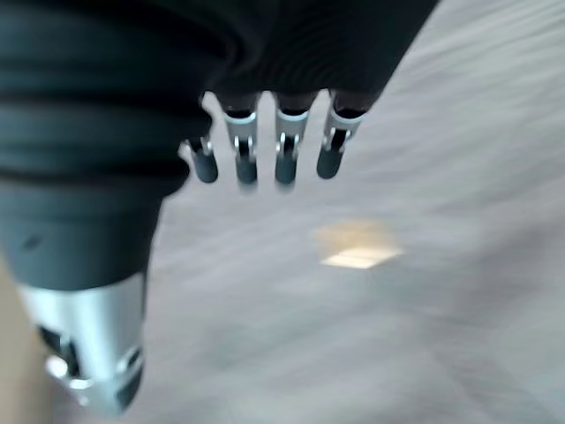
Query: Distance of the point at 443,285 from camera < 100 centimeters?
A: Yes
B: No
Result: A
Query: Distance of the point at 91,215 from camera < 3 centimeters?
A: Yes
B: No
Result: B
Query: Distance of the point at 527,30 from camera < 27 centimeters?
A: No
B: Yes
Result: A
Query: Distance of the point at 131,220 from camera < 10 centimeters?
A: No
B: Yes
Result: B
Query: Distance of the point at 461,125 from camera < 64 centimeters?
A: No
B: Yes
Result: B
Query: Distance of the point at 244,182 from camera < 9.7 centimeters?
A: Yes
B: No
Result: B
